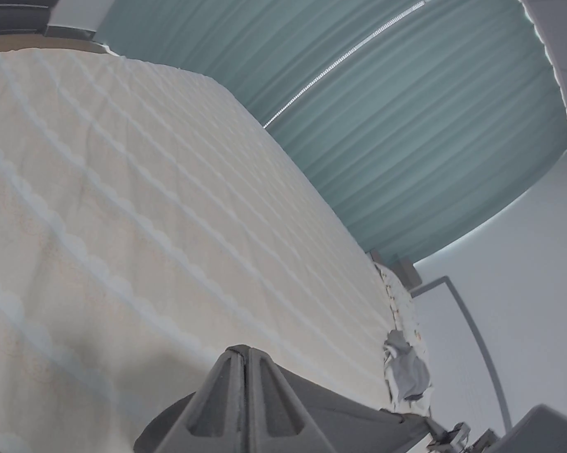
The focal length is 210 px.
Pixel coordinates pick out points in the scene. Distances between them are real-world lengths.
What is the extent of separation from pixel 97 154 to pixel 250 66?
1.366 m

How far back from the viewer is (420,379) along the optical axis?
1.885ft

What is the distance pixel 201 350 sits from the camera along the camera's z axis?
18.5 cm

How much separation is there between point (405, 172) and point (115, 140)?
166.9cm

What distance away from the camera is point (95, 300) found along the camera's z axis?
0.416 feet

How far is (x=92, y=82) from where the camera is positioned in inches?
9.61

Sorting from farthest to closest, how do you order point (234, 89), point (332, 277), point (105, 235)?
1. point (234, 89)
2. point (332, 277)
3. point (105, 235)

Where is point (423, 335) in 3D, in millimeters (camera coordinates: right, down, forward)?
(1018, 734, 1291)

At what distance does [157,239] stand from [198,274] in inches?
2.55

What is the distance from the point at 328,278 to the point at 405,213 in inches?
53.22

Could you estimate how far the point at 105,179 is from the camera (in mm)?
194

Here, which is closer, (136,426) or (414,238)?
(136,426)

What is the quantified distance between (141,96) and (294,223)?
0.495 meters

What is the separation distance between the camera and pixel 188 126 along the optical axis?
1.440 ft

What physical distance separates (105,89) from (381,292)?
1437mm

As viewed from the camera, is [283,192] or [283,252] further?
[283,192]

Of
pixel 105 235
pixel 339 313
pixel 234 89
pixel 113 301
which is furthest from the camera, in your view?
pixel 234 89

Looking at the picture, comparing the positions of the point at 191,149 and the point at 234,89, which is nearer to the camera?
the point at 191,149

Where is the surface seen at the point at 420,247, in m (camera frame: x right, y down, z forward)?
(1.230, 0.166, 1.792)

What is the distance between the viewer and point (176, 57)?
116.2cm

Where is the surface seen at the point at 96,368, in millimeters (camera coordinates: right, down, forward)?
(-134, 105, 99)

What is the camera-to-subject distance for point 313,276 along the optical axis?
1.700ft

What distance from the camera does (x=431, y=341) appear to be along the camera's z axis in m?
1.225
